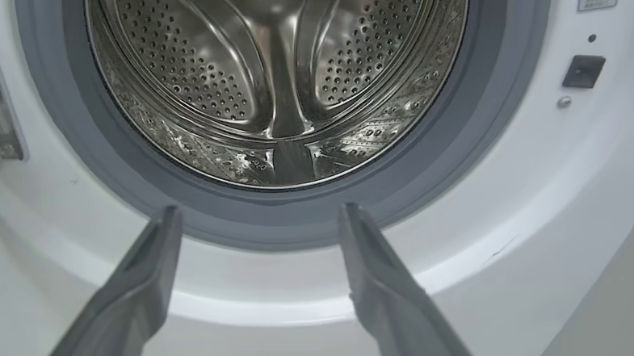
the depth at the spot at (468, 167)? 33.1 cm
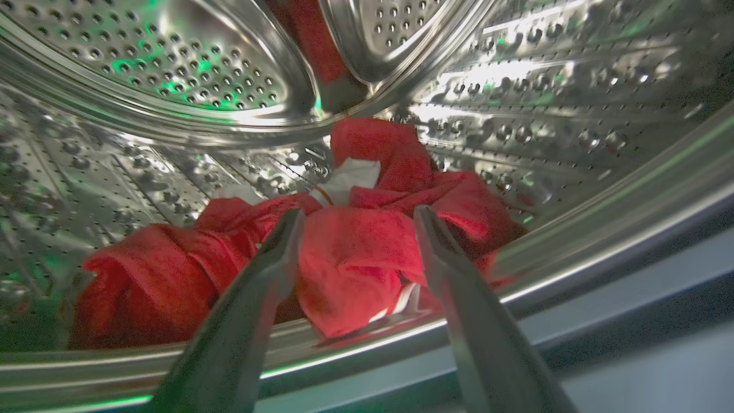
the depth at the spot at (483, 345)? 6.2 cm
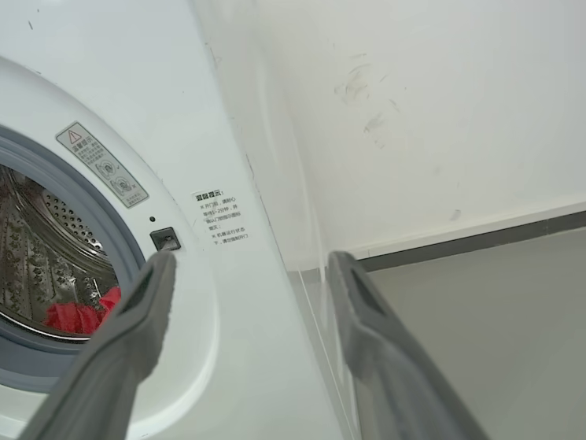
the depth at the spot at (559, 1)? 77.9 cm
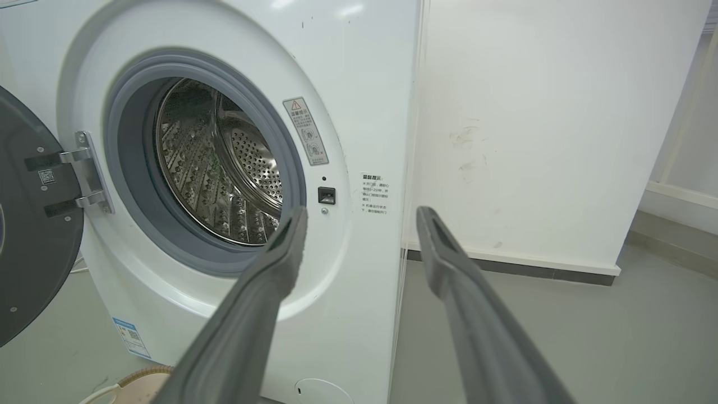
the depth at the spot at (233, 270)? 45.2 cm
